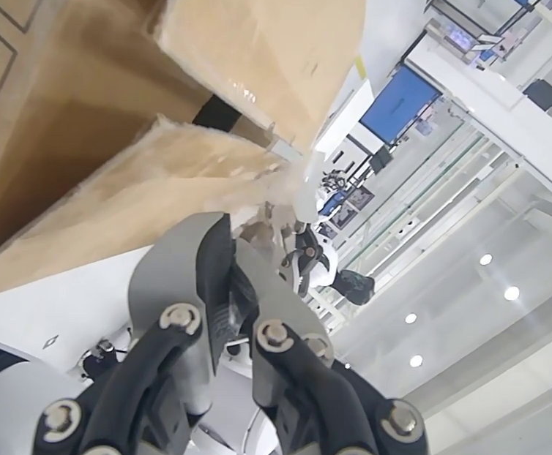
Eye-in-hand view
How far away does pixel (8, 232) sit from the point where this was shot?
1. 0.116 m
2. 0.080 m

1. 0.116 m

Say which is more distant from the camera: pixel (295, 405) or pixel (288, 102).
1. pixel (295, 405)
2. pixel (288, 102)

2. pixel (288, 102)

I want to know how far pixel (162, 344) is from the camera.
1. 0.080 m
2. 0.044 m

1. 0.080 m

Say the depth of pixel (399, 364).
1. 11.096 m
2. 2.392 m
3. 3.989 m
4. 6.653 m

4. 6.653 m

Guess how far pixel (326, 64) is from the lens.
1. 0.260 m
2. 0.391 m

1. 0.260 m

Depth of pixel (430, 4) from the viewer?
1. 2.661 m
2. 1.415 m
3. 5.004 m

3. 5.004 m

